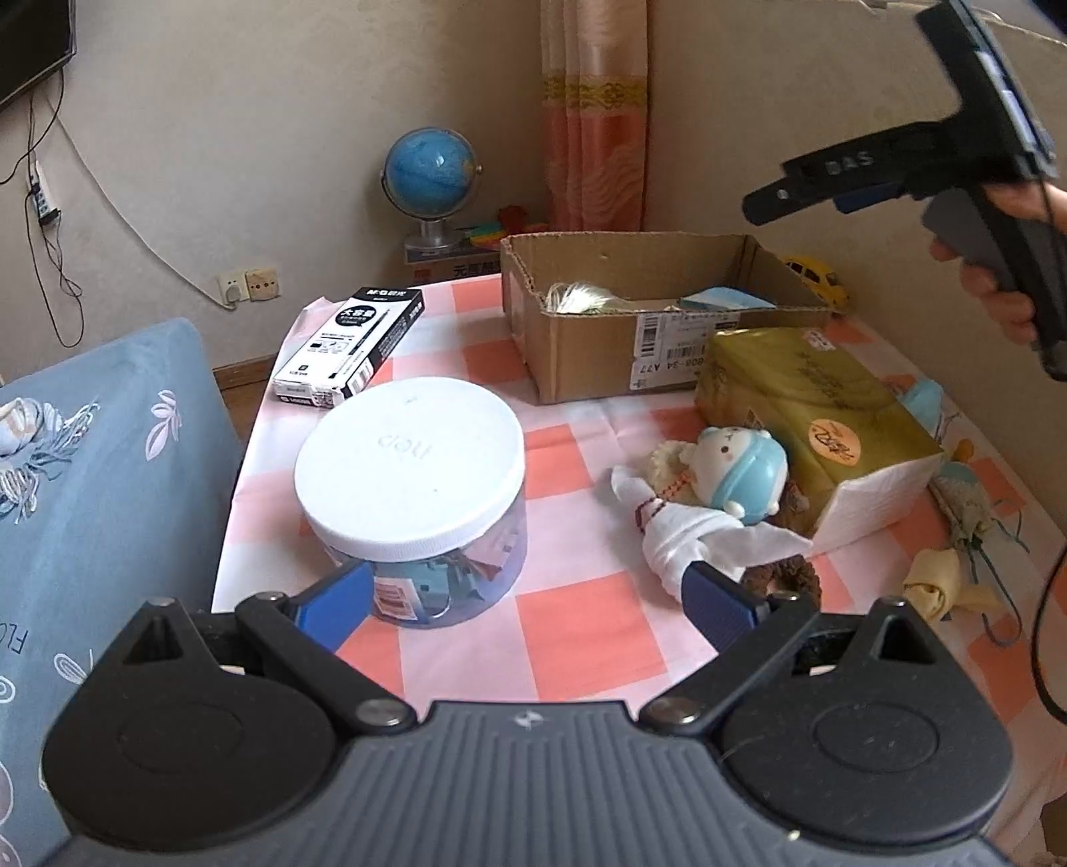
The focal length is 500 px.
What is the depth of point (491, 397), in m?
0.222
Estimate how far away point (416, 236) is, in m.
1.107
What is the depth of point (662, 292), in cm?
41.9
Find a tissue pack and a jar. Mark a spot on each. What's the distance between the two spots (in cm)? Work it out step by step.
Tissue pack: at (861, 455), depth ≈ 19.9 cm
Jar: at (409, 477), depth ≈ 18.8 cm
Difference across the image ≈ 20.6 cm
Depth difference = 19.9 − 18.8 = 1.1 cm
Straight-line distance = √(difference across the image² + depth difference²) = √(20.6² + 1.1²) = 20.6 cm
